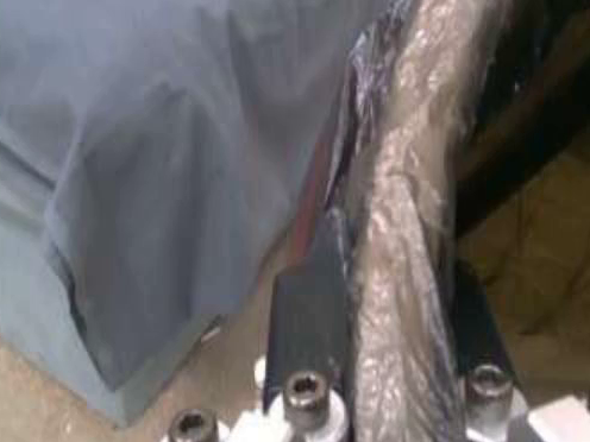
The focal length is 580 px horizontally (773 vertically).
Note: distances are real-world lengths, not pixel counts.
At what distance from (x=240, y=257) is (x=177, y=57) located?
0.429ft

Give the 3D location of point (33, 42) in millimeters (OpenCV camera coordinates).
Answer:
(-159, -82, 363)

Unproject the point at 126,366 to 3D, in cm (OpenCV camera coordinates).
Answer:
(-11.8, 7.7, 41.7)

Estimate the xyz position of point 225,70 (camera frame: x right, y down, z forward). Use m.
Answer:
(-0.049, -0.079, 0.419)

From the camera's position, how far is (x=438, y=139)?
116 millimetres

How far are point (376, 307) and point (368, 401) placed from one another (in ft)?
0.043

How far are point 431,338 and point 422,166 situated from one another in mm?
26

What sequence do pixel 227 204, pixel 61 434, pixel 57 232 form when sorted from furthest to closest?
1. pixel 61 434
2. pixel 227 204
3. pixel 57 232

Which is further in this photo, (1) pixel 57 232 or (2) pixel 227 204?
(2) pixel 227 204

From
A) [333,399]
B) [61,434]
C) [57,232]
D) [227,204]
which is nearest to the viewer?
[333,399]

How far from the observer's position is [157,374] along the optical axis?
0.540 metres

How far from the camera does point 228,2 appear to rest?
1.409 feet

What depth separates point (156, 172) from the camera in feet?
1.238

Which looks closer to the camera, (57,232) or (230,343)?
(57,232)

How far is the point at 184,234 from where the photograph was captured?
412 millimetres

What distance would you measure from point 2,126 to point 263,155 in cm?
19.9

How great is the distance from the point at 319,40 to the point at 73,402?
34.1 cm

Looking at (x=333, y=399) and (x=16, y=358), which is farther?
(x=16, y=358)

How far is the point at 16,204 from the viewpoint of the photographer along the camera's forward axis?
1.316ft

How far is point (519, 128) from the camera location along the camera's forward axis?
194 millimetres

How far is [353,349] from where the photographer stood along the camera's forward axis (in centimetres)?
10.8

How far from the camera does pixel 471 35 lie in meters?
0.123

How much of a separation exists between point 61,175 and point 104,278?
60 mm
